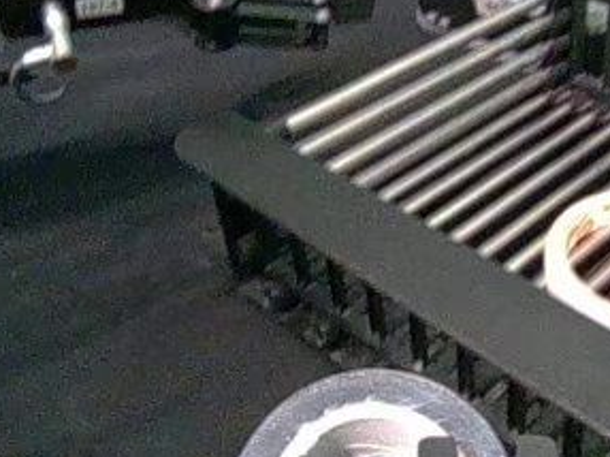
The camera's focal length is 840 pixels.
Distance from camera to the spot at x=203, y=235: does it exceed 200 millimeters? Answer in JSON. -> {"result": true}
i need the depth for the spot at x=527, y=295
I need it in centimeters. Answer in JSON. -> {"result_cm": 23.1}
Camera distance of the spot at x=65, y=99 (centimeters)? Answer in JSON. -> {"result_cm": 56.8}
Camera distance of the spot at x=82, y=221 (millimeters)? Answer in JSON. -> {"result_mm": 453}
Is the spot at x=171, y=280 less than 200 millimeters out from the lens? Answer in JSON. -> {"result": false}
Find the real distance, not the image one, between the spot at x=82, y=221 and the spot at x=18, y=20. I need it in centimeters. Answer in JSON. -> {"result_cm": 12.5}
